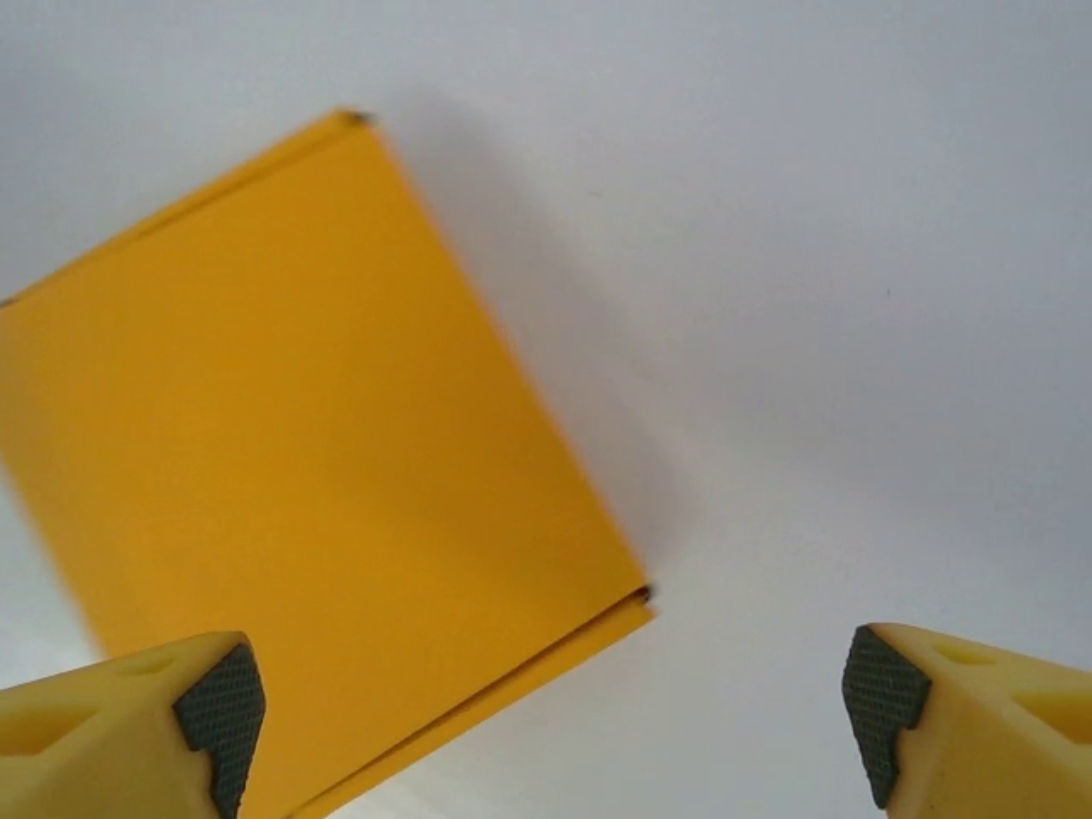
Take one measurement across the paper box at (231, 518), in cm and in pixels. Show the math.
Physical size ≈ 12.1 cm
Edge pixels: (81, 609), (510, 352)
Size in pixels = √((510 - 81)² + (609 - 352)²) = 500 px
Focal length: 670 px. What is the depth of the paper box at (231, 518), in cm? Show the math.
Distance = focal length × physical size / size in pixels = 670 × 12.1 / 500 = 16.2 cm
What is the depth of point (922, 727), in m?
0.08
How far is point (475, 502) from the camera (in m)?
0.16
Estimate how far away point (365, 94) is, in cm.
21.1
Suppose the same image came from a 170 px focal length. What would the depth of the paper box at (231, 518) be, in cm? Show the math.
Distance = focal length × physical size / size in pixels = 170 × 12.1 / 500 = 4.1 cm
